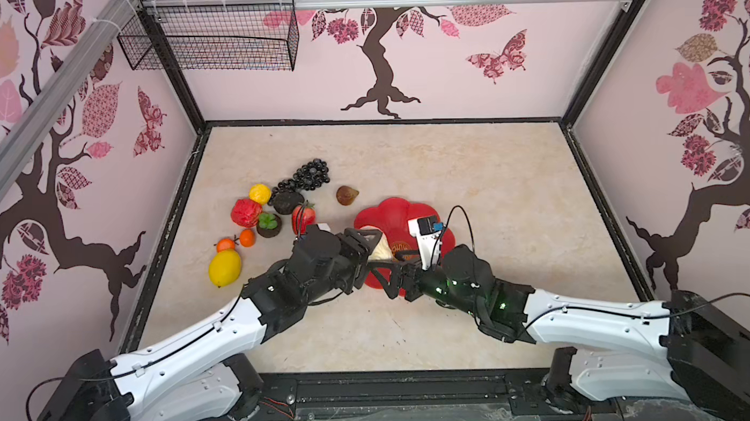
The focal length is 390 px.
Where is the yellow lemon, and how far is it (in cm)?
(225, 266), 88.8 cm
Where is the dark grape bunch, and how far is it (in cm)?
(314, 174), 105.8 cm
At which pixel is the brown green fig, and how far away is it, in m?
(345, 195), 1.016 m
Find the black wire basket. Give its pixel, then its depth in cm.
(161, 38), 100.2 cm
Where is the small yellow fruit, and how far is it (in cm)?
(260, 193), 101.1 cm
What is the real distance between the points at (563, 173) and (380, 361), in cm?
72.5
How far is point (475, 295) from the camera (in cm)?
60.8
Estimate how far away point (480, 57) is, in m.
1.133
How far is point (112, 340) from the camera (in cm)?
84.7
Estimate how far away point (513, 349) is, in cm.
81.6
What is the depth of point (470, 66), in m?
1.147
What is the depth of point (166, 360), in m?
0.457
